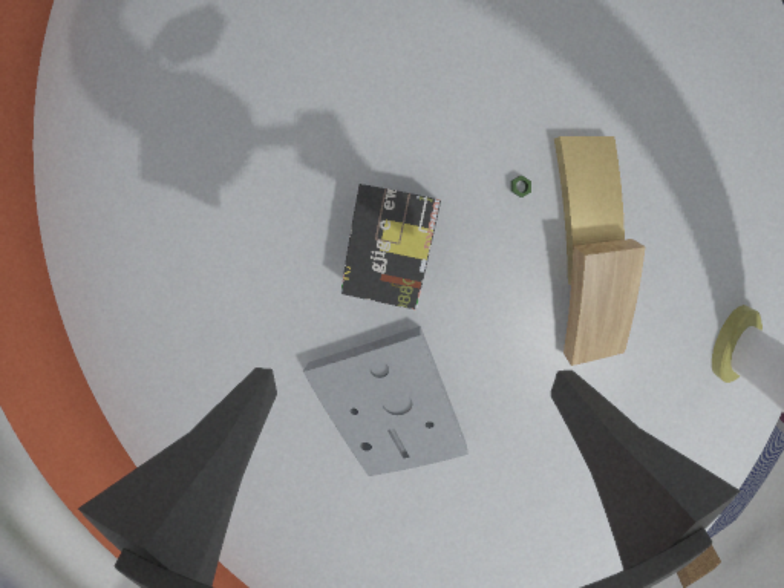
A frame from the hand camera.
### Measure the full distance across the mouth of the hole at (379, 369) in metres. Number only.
0.014

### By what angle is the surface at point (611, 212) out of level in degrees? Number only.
0

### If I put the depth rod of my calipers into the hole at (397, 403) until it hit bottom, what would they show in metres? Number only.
0.003

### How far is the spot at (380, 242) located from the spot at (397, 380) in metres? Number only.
0.103

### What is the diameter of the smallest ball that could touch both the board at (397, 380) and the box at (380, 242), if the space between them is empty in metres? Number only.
0.022

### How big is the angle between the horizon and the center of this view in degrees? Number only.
72

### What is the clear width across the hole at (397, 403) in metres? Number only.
0.024

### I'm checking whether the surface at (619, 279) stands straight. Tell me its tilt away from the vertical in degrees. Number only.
80

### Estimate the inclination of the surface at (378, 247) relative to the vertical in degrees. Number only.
90

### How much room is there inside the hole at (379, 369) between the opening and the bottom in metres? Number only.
0.004

